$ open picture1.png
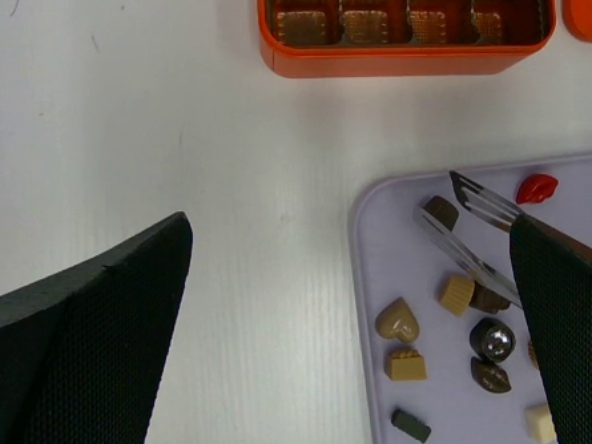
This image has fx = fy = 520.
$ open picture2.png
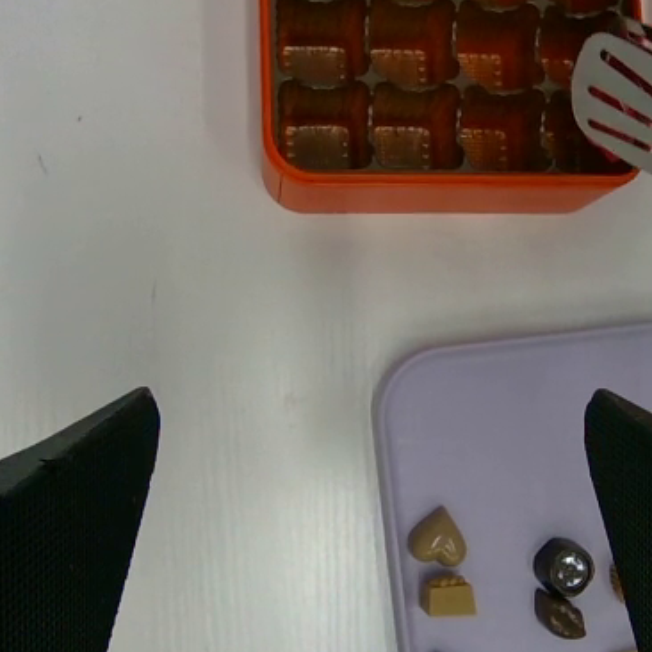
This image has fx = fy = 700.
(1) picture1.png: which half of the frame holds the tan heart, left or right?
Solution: right
